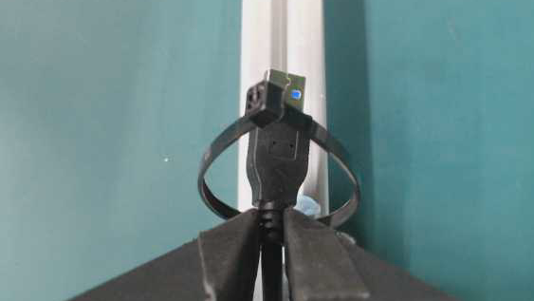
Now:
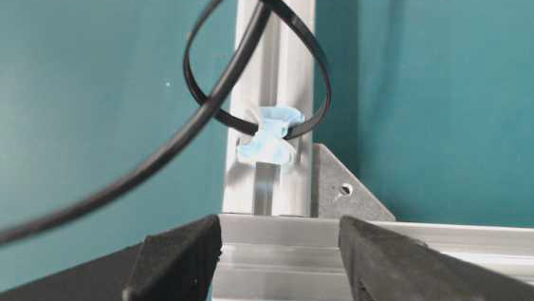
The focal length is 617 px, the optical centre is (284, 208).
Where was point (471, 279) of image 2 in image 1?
on the gripper
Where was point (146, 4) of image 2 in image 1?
[140, 71]
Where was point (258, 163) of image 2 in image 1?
hidden
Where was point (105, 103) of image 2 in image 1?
[103, 185]
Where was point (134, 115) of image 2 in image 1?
[134, 198]
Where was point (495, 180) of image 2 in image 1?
[522, 252]
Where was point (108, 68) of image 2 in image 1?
[103, 146]
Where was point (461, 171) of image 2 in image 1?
[485, 243]
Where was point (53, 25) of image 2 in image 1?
[41, 100]
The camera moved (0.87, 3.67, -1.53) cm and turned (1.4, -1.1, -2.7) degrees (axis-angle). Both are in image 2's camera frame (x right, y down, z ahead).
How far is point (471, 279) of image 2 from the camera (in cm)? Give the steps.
In image 1: it moves with the camera, so can't triangulate
Depth by eye ≈ 9.0 cm
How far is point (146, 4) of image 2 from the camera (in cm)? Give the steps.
In image 1: (140, 71)
Lens distortion: small
Without the rotation = (140, 71) rotated by (-1.4, 1.1, 2.7) degrees = (159, 81)
Parallax in y = 81 − 4 = 77 px
Pixels from centre = 81 − 208 = -127 px
Depth = (focal length × move down − pixels from centre × move ahead) ÷ parallax = (617 × 3.67 − (-127) × (-1.53)) ÷ 77 = (2264.39 − 194.31) ÷ 77 = 2070.08 ÷ 77 = 26.9 cm
